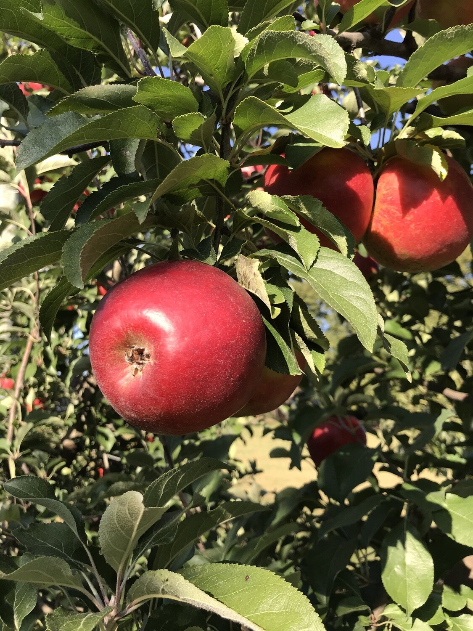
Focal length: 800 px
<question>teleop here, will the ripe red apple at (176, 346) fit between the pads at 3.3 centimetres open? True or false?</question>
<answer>False.</answer>
